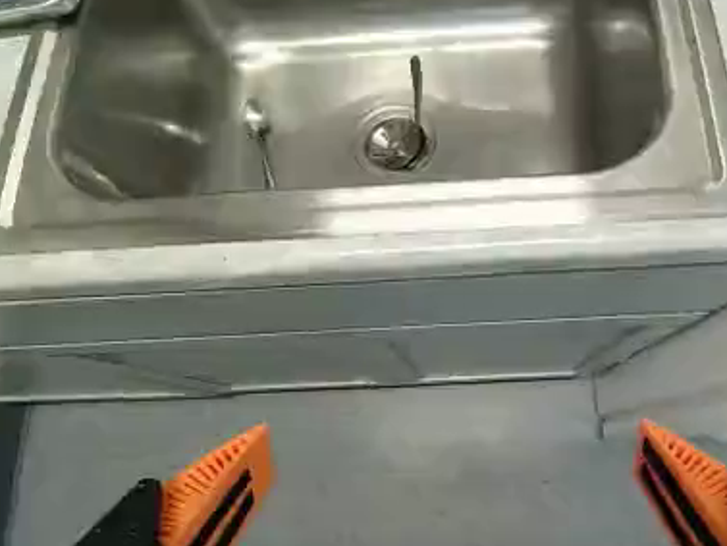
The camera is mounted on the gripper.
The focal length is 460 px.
### How far does the camera sit from point column 290, row 340?
61 cm

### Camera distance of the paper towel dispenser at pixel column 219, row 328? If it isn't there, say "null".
null

### I need to know which of the drain and point column 571, row 149 is farther from the camera. If it isn't there, say "null".
the drain

